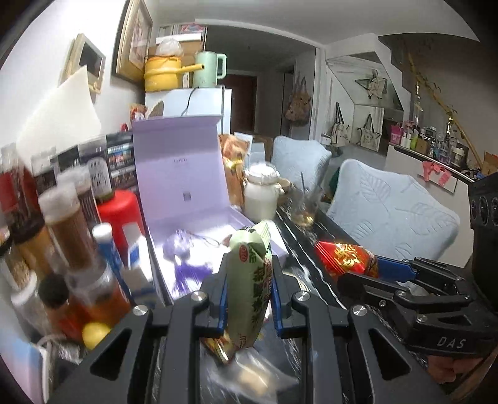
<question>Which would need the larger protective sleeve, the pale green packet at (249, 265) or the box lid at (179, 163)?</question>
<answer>the box lid</answer>
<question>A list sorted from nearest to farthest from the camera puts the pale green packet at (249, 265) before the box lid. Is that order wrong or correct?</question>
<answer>correct</answer>
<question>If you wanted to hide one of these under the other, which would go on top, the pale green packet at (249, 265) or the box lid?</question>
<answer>the box lid</answer>
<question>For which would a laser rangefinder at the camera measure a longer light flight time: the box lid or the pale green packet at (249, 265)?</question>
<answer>the box lid</answer>
